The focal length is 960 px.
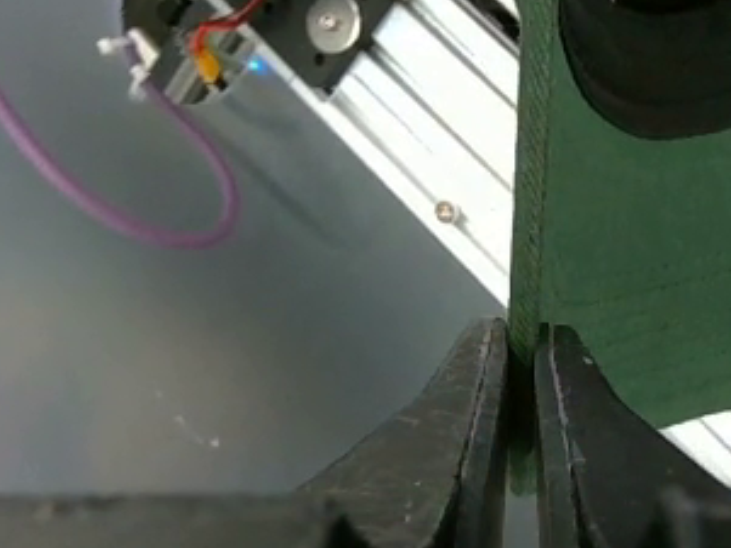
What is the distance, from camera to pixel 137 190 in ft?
1.816

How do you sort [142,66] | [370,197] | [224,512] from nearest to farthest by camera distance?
1. [224,512]
2. [370,197]
3. [142,66]

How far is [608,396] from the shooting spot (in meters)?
0.106

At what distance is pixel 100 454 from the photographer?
0.595 meters

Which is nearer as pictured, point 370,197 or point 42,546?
point 42,546

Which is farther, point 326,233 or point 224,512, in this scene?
point 326,233

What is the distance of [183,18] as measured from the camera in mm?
511

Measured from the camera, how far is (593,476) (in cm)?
8.3

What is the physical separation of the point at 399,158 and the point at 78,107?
213mm

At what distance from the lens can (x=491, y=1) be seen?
16.68 inches

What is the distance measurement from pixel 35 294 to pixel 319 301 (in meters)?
0.205

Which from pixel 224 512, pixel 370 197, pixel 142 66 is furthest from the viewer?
pixel 142 66

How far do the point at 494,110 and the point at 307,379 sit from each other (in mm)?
173

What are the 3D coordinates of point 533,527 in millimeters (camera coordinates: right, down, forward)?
(78, 117, 443)

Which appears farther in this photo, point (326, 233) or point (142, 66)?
point (142, 66)

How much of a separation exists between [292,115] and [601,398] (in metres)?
0.402

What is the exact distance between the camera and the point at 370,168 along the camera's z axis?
1.542 feet

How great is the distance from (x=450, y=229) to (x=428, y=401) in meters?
0.345

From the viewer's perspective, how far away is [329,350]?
497mm

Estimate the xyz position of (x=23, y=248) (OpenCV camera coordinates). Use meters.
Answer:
(-0.201, -0.017, 0.609)

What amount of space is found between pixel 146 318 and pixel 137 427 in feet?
0.210

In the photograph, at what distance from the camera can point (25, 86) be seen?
591 millimetres

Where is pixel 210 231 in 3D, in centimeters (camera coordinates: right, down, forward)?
(-8.1, -2.3, 52.9)
